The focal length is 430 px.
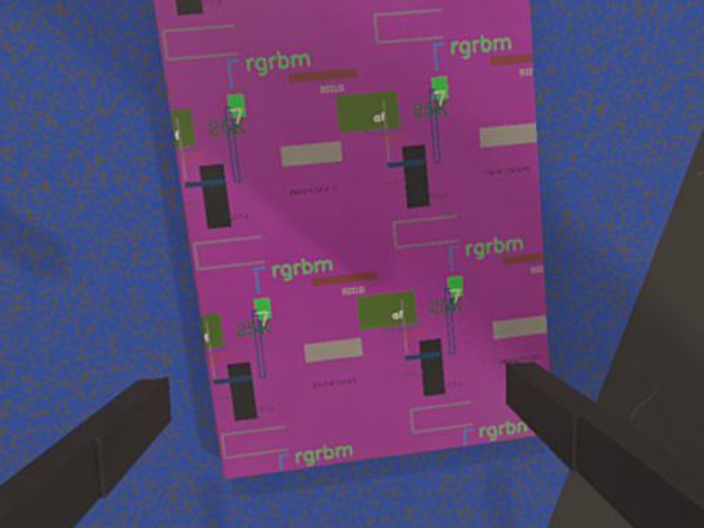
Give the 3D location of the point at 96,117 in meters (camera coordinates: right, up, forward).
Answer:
(-0.097, 0.056, 0.162)

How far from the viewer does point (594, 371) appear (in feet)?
0.613

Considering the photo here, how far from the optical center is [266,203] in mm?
159

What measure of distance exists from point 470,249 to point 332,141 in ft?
0.221

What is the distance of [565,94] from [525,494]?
0.569ft

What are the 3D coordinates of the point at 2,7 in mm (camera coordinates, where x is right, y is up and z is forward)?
(-128, 94, 156)

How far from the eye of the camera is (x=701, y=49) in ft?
0.576

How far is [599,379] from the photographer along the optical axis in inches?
7.38

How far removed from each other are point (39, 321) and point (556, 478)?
0.751 ft

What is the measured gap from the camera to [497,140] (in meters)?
0.163

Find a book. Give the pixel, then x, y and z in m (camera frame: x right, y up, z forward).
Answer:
(358, 215), at (0.003, 0.019, 0.162)

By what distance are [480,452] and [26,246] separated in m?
0.205

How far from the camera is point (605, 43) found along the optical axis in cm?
17.2

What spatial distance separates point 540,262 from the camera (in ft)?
0.555

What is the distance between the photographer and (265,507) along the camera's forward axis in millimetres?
183
